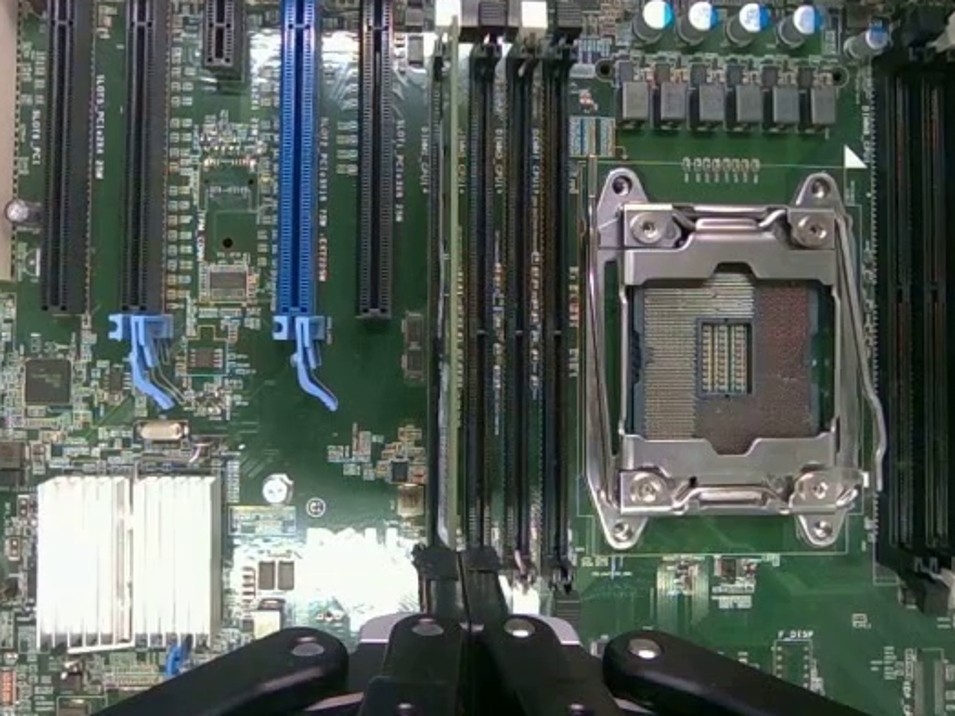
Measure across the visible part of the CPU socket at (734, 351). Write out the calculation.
Physical size ≈ 8.3 cm
Edge pixels: (734, 207), (734, 514)
Size in the image = 514 - 207 = 307 px
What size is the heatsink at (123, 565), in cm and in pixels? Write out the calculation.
Physical size ≈ 4.6 cm
Edge pixels: (37, 565), (220, 565)
Size in the image = 220 - 37 = 183 px
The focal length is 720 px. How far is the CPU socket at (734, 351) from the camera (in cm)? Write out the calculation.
Distance = focal length × physical size / size in the image = 720 × 8.3 / 307 = 19.5 cm
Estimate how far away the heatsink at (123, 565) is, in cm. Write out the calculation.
Distance = focal length × physical size / size in the image = 720 × 4.6 / 183 = 18.1 cm
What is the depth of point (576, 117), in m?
0.20
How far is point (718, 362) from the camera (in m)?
0.20
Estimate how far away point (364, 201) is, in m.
0.20
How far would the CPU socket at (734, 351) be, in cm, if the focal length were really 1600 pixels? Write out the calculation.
Distance = focal length × physical size / size in the image = 1600 × 8.3 / 307 = 43.3 cm
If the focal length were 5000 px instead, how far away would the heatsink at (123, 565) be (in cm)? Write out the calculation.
Distance = focal length × physical size / size in the image = 5000 × 4.6 / 183 = 125.7 cm
